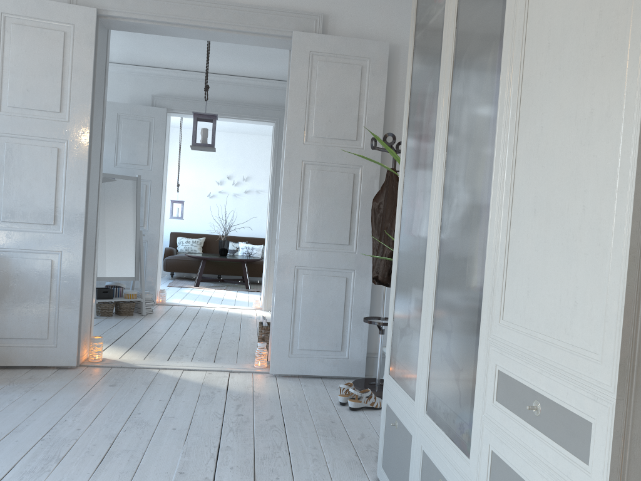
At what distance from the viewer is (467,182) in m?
3.67

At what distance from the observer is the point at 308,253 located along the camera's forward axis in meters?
3.80

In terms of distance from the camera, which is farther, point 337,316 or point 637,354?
point 337,316

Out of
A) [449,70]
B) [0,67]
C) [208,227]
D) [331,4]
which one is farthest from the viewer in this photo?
[208,227]

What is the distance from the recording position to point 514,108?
1.30m

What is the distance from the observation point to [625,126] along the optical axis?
0.90 metres

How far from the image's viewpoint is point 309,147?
12.4 ft

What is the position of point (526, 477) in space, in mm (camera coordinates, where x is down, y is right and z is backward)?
(462, 421, -1132)

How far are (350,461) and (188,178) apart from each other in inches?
348

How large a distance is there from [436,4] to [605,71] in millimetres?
3861

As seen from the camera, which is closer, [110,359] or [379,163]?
[379,163]

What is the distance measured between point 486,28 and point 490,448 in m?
3.34

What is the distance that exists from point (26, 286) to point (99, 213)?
2.35 ft

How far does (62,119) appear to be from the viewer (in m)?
3.55

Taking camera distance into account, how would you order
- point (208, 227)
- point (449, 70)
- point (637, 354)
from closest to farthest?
point (637, 354) < point (449, 70) < point (208, 227)

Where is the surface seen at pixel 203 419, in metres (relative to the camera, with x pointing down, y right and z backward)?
(0.87, -0.61, -2.88)

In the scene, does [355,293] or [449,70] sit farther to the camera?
[355,293]

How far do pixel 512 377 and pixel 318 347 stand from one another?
2678 millimetres

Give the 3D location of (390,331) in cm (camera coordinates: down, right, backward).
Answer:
(33, 28, -227)

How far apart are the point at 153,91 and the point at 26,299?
3793mm

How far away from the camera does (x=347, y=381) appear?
12.6ft

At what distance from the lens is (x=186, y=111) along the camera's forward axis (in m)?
6.63

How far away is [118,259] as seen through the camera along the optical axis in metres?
5.84
